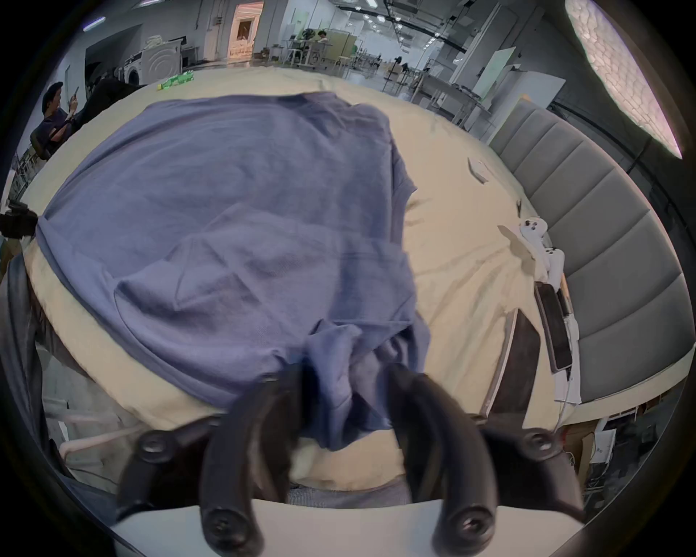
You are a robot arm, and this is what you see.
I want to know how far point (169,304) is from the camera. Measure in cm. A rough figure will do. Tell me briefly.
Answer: Relative to the camera, point (169,304) sits at a depth of 10 cm.
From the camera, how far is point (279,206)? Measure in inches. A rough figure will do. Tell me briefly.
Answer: In camera coordinates, point (279,206) has a depth of 7 in.
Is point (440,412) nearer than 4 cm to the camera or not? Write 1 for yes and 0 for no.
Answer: 0
